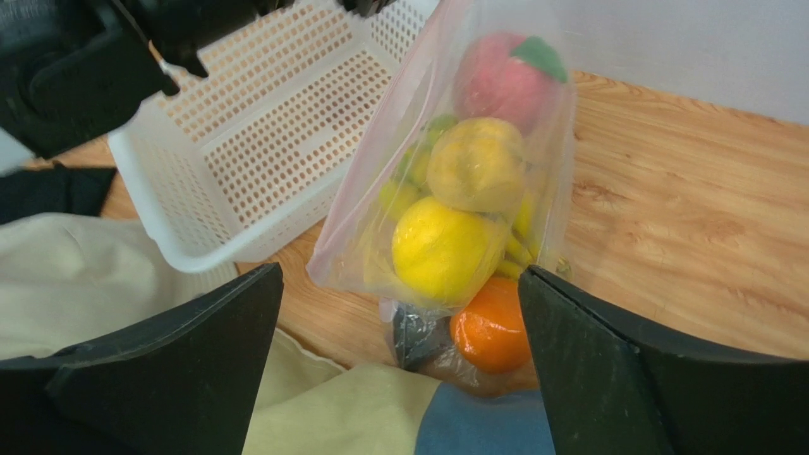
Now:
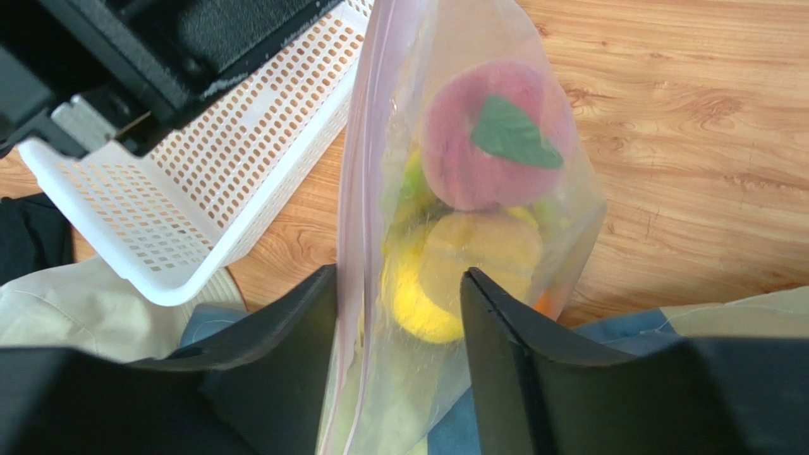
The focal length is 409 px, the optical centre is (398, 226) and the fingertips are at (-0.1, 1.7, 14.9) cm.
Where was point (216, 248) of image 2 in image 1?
[235, 240]
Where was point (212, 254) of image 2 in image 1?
[231, 243]
